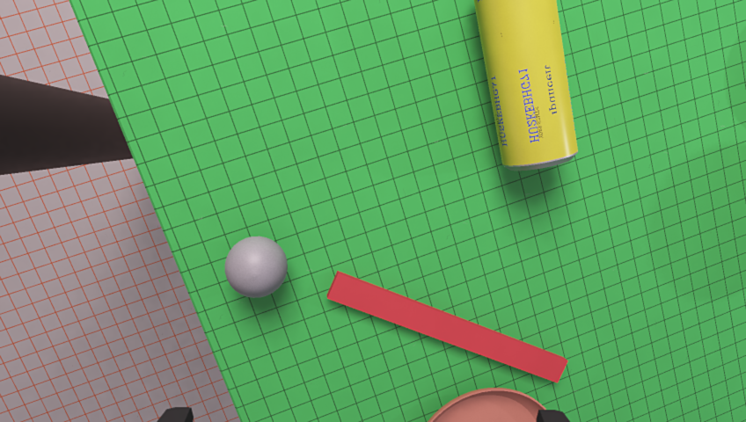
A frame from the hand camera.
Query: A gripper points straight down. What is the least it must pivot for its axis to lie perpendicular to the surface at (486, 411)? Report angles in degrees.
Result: 0°.
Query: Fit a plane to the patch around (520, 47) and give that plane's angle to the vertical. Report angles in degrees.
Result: 60°.
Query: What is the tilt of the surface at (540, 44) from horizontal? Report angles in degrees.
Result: 1°.
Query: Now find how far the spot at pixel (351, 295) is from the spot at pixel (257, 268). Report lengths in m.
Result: 0.082 m.
